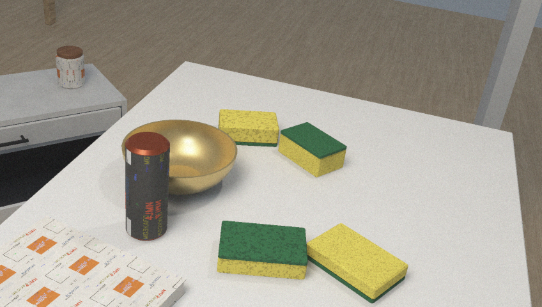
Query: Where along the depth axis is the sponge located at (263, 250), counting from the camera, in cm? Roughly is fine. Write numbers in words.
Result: Seventy-eight centimetres
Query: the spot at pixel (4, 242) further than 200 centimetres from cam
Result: No
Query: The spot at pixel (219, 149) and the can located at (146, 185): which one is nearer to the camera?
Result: The can located at (146, 185)
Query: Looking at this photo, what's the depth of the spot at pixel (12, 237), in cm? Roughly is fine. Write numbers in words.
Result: Seventy-nine centimetres
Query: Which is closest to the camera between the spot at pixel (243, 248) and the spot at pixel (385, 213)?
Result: The spot at pixel (243, 248)
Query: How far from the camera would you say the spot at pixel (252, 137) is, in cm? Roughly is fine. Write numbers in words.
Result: One hundred four centimetres
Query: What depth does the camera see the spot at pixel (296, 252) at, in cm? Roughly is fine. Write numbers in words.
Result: Seventy-eight centimetres
